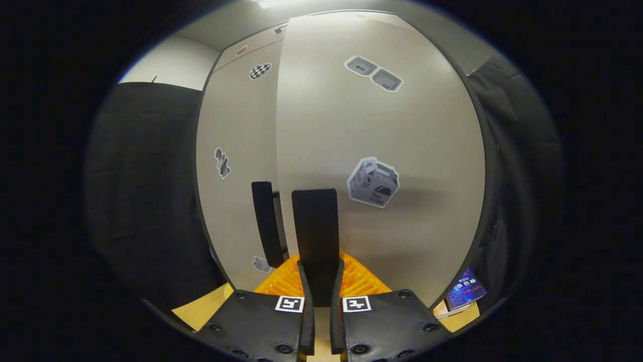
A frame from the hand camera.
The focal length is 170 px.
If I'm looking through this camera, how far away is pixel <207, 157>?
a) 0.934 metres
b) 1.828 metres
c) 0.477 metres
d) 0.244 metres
d
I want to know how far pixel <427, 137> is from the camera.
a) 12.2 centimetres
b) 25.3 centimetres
a
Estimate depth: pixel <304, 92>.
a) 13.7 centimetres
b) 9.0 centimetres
a
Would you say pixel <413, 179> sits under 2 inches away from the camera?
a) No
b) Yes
a
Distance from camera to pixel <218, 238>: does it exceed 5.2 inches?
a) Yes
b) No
a
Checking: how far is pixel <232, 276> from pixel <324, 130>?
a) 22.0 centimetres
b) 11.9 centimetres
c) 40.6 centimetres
c
